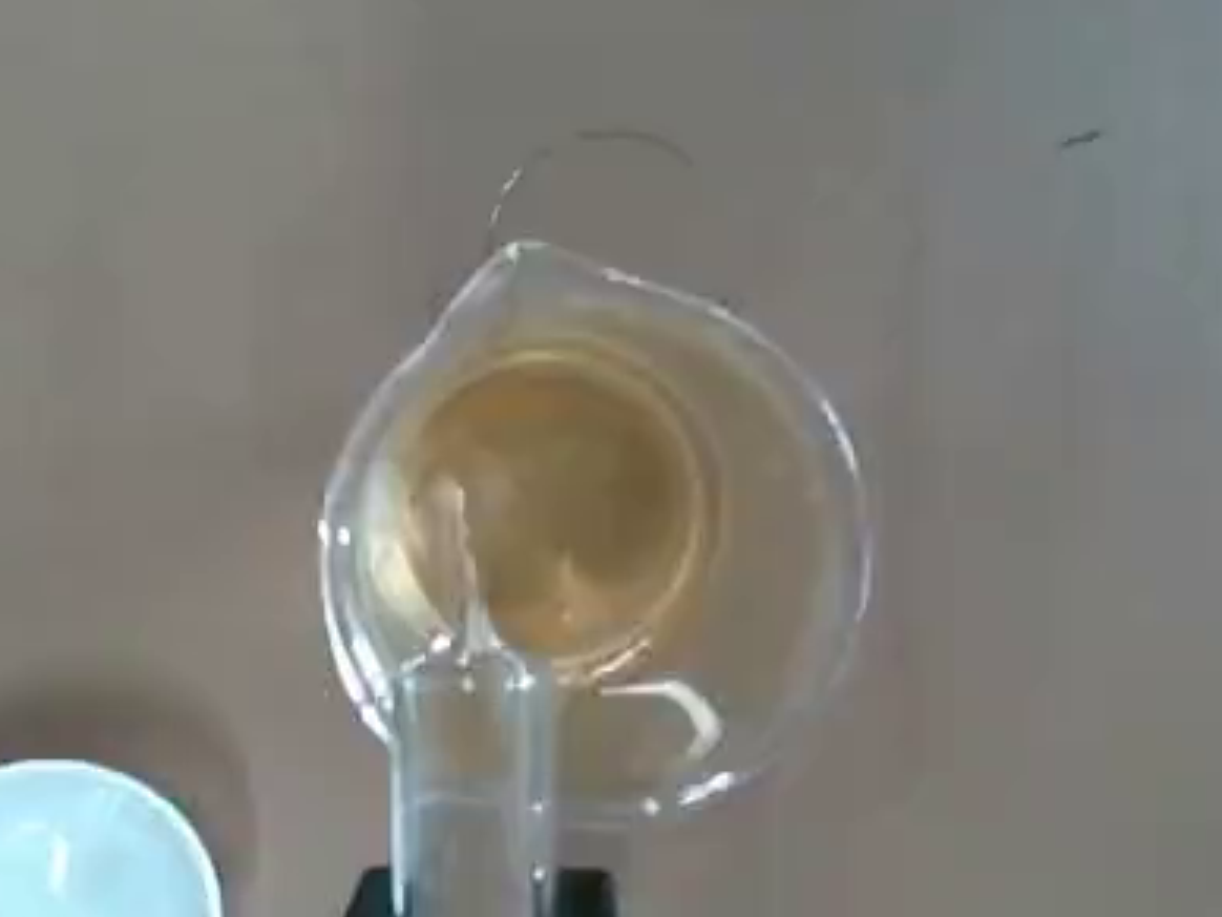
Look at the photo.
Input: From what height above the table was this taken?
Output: 265 mm.
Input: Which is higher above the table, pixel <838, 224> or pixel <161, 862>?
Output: Pixel <161, 862>.
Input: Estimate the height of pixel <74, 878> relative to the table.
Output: 20 mm.
